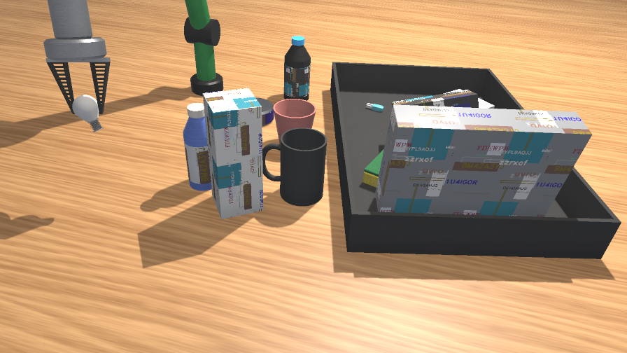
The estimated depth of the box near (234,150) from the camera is 69.6 cm.
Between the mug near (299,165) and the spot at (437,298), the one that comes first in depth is the spot at (437,298).
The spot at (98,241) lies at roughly 70.2 cm from the camera.
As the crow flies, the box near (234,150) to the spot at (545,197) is 50.4 cm.
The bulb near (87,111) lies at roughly 69.3 cm from the camera.
